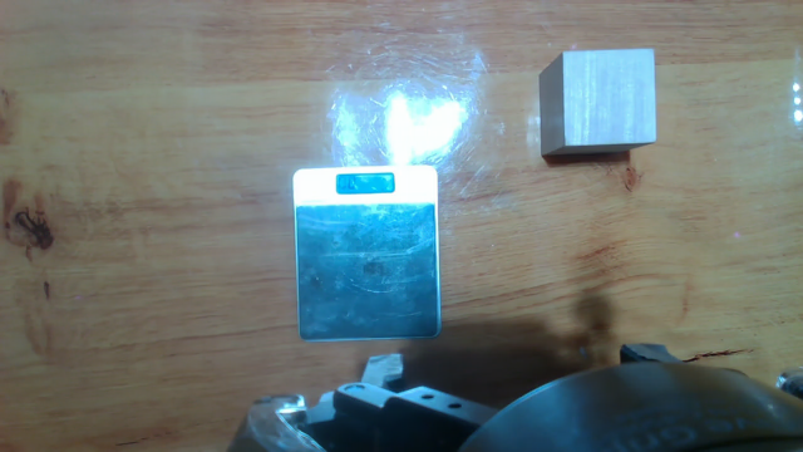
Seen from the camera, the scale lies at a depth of 0.41 metres.
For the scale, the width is 0.10 metres.
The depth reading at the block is 0.36 metres.
